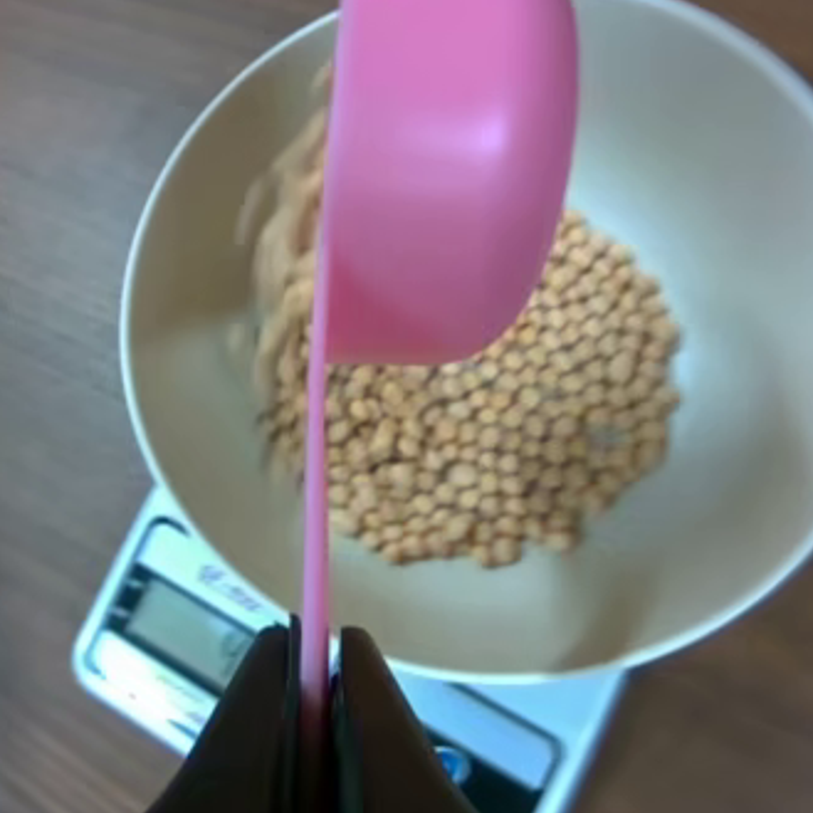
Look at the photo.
to point at the scoop at column 453, row 105 how must the gripper move in left right and up down
1) right by 1.7 cm and up by 6.0 cm 2) right by 1.7 cm and down by 6.0 cm
1)
The gripper should point straight at the bowl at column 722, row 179. How far must it move in each in-plane direction?
1) left by 10.2 cm and up by 3.2 cm 2) right by 10.2 cm and down by 3.2 cm 3) left by 10.2 cm and down by 3.2 cm 4) right by 10.2 cm and up by 3.2 cm
4)
How far are you from the scale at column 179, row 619? Measure from the fingertips.
1) 35.7 cm 2) 51.5 cm 3) 17.1 cm 4) 24.7 cm
3)
From the fingertips, how far forward (along the gripper axis) is the bowl?
1) 13.3 cm 2) 6.3 cm
1)
6 cm forward along the gripper axis — would that still leave it short of the scoop at column 453, row 105?
1) Yes 2) No
2)
